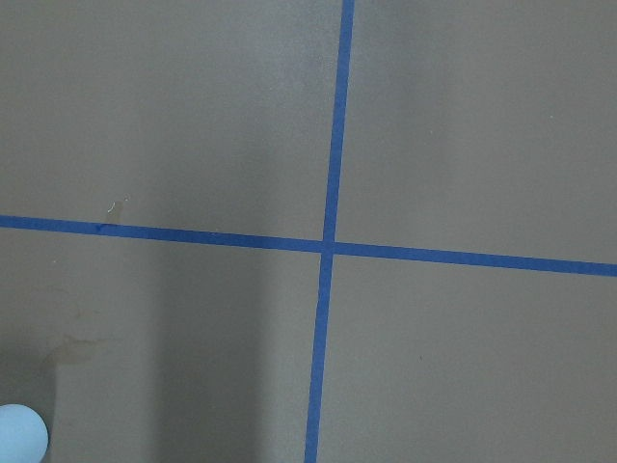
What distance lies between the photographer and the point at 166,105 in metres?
0.374

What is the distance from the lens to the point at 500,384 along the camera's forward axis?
36.4 centimetres

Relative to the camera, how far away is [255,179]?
371mm

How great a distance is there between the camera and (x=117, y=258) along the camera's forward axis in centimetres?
36.9

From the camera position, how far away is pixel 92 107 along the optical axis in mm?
374

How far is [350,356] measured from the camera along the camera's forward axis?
14.40 inches

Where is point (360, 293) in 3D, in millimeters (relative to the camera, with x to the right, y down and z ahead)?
(42, 53, 368)

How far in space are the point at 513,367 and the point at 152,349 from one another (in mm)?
297

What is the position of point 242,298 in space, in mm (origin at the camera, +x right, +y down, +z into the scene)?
(-55, 57, 368)

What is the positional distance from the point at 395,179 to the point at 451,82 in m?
0.095

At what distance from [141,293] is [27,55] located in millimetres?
225

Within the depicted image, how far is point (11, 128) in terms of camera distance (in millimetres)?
374

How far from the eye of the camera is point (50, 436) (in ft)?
1.192

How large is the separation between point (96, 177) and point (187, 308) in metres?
0.134

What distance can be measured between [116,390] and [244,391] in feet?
0.346

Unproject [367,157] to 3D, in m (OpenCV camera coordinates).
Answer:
(0.049, -0.060, 0.372)

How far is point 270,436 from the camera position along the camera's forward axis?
1.193 ft

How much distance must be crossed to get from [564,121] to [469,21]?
0.116 meters
